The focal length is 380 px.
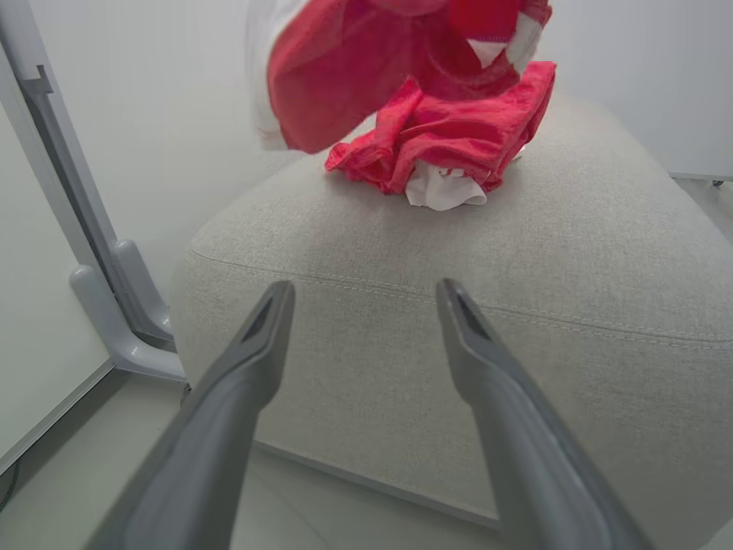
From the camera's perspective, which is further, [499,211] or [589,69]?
[589,69]

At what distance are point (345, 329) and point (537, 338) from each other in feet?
0.475

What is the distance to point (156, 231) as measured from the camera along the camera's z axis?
67.5 centimetres

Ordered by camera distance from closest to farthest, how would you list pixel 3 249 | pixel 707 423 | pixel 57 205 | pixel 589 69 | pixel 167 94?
pixel 707 423, pixel 3 249, pixel 57 205, pixel 167 94, pixel 589 69

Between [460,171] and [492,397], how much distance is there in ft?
0.900

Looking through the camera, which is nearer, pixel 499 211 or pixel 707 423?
pixel 707 423

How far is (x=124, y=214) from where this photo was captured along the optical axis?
60.8 centimetres

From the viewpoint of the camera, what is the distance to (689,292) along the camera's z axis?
249 mm

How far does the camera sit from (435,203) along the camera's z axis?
34.0cm

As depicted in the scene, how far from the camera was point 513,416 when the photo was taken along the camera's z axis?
0.061m

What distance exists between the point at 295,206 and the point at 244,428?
33.1 cm

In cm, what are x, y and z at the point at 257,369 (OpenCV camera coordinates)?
(-2.3, 2.0, 8.2)

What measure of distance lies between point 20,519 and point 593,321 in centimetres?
72.5

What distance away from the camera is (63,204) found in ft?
1.695

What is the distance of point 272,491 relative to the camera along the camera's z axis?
0.509 metres

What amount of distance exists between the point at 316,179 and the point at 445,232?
0.190 meters

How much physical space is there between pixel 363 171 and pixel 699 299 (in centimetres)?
29.8

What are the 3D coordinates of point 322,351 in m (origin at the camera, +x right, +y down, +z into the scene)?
(-0.037, 0.065, 0.321)

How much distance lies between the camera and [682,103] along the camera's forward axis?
104.4 centimetres

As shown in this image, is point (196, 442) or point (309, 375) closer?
point (196, 442)

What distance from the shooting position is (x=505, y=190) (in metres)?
0.357

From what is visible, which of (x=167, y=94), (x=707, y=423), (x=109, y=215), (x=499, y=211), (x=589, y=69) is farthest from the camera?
(x=589, y=69)

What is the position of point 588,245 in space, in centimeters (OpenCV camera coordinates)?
(17.4, -2.3, 28.5)
